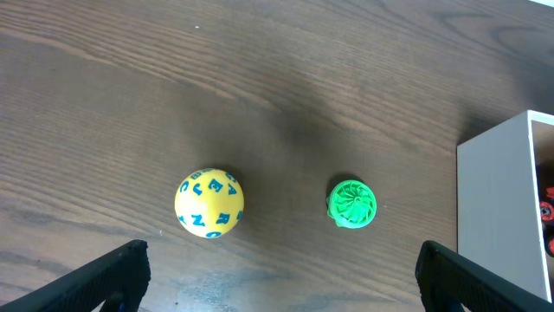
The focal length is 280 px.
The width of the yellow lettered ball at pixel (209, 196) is 63 mm.
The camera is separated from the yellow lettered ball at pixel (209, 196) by 249 mm.
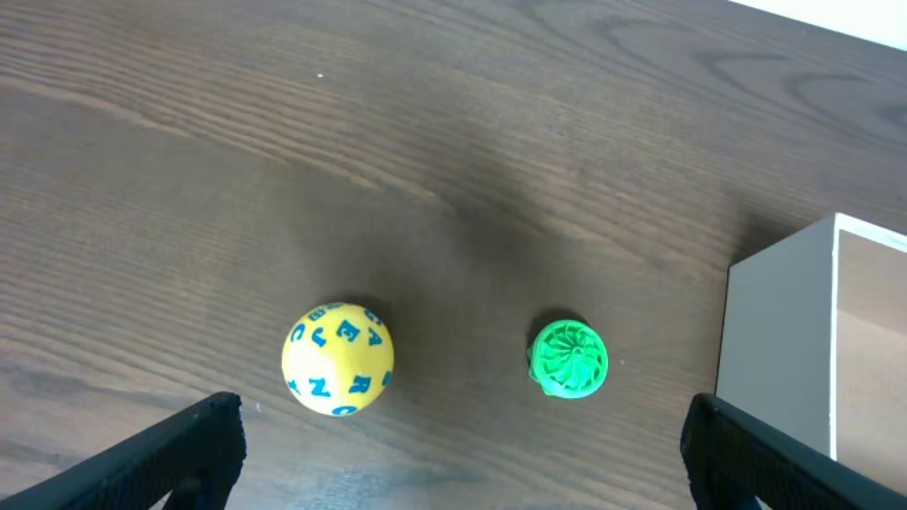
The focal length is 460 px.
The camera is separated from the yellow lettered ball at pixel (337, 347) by 253 mm.
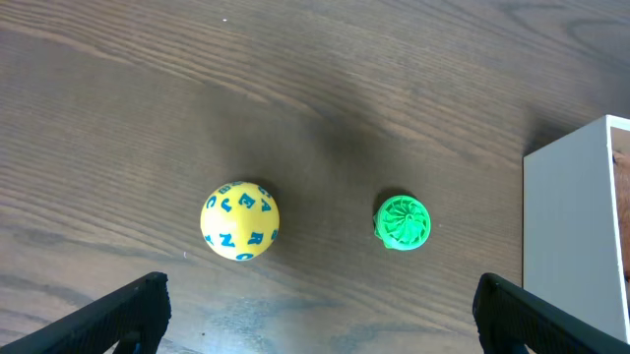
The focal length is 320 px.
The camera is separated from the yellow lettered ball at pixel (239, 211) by 248 mm.
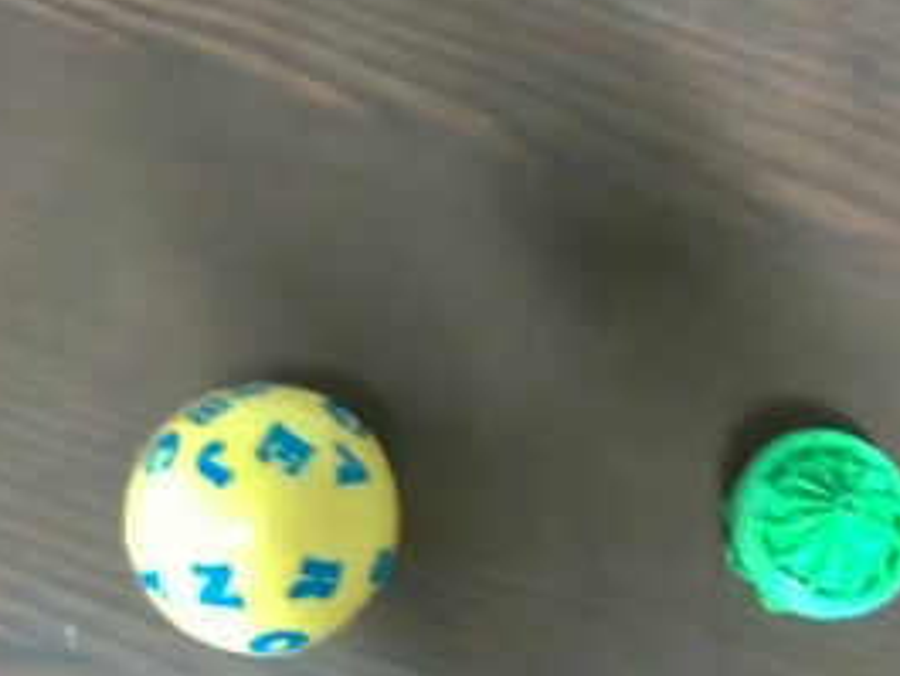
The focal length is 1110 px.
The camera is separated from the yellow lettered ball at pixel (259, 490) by 248 mm.
